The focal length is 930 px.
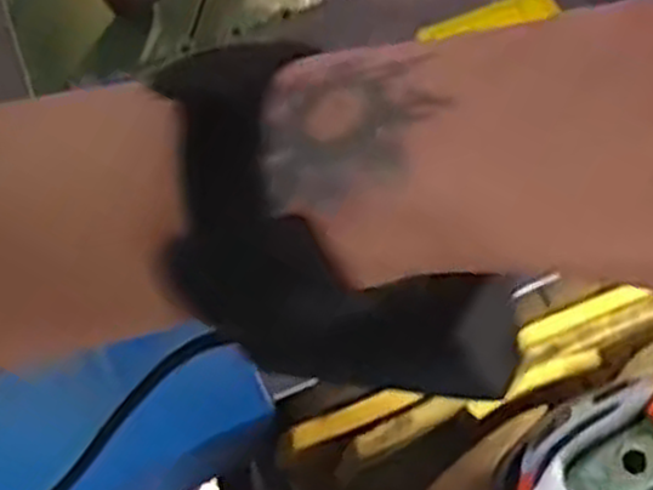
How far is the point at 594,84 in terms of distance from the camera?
0.168 m

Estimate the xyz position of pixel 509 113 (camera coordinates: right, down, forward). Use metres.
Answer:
(0.033, -0.024, 0.170)

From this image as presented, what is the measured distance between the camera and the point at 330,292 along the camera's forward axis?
0.197 m

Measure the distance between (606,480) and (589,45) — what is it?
0.975ft

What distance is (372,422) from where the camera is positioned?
432 mm

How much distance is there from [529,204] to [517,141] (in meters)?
0.012

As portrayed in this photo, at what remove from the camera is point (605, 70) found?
0.553ft

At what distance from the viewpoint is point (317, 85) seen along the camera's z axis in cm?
18.8

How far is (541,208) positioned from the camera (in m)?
0.165

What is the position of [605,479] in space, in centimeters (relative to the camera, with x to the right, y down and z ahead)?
(12.0, 10.2, 42.3)

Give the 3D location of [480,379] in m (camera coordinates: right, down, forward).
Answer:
(0.036, 0.032, 0.227)

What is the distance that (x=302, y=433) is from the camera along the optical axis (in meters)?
0.428

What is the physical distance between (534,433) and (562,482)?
3.7 centimetres

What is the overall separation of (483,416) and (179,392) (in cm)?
16.8

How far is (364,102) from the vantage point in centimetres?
17.9

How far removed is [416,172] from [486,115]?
0.054ft

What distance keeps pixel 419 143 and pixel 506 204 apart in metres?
0.019

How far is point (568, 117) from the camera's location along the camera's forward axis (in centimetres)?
16.7
